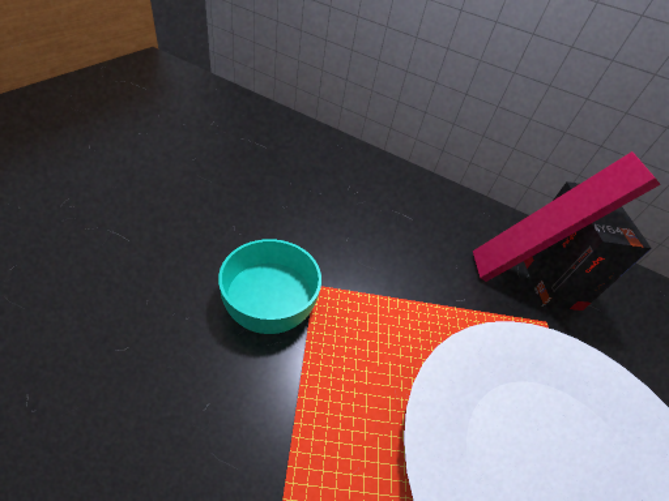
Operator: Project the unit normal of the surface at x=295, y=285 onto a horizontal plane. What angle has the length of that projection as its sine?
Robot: 0°
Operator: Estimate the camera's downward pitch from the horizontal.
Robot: 47°
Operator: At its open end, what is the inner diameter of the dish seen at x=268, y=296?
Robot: 91mm
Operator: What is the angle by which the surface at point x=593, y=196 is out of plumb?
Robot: 29°
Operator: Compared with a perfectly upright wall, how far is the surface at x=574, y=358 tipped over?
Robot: 74°
